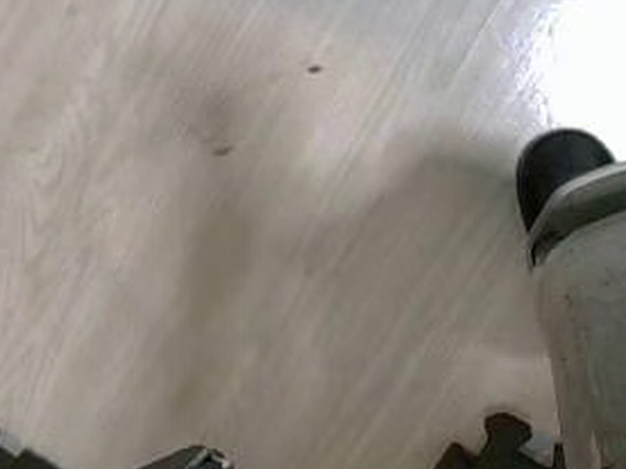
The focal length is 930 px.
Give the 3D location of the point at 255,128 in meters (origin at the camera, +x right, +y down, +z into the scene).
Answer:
(-0.035, -0.066, 0.600)

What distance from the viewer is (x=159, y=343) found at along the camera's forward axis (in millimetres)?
627

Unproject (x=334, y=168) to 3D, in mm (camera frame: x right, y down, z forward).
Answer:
(15, -41, 599)

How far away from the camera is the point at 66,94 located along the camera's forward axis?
0.617 metres

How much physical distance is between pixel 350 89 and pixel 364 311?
142 mm

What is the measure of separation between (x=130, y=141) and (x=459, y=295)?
0.231 meters

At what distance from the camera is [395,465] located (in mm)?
615

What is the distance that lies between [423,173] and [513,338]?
0.401 feet

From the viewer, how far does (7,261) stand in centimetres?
63.7

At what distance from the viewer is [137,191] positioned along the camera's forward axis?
0.618 metres

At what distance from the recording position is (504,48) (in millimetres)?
566

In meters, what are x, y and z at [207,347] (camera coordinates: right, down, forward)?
(-0.068, 0.076, 0.622)

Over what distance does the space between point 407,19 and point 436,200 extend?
11.2 centimetres

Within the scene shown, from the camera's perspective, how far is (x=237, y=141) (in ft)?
1.978

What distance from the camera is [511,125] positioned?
1.875 feet

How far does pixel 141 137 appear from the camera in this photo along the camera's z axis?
61.3 cm

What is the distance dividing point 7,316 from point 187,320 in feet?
0.396

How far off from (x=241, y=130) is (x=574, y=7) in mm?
218
